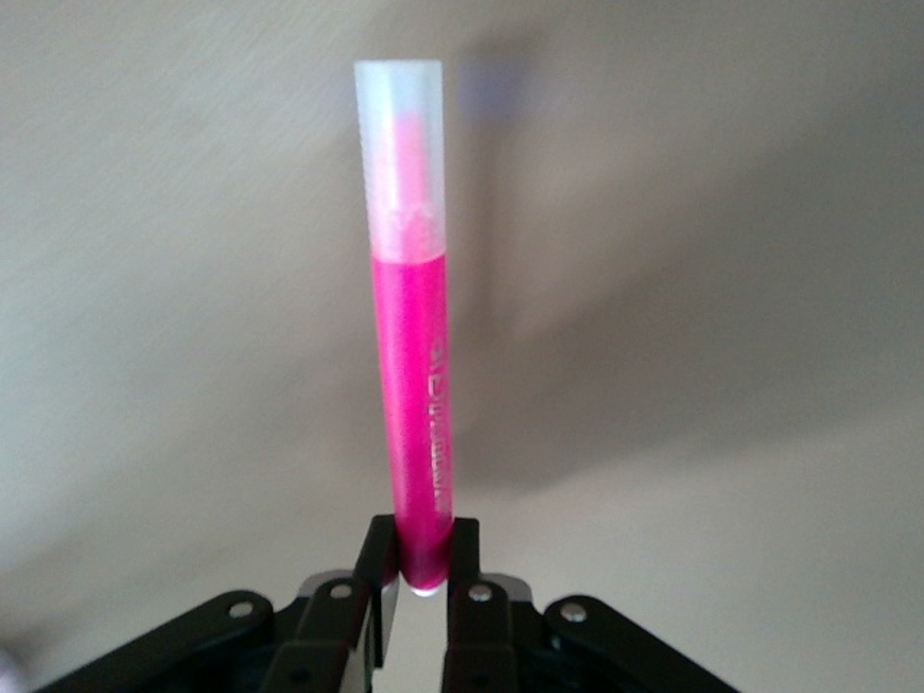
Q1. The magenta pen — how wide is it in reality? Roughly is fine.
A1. About 15 millimetres

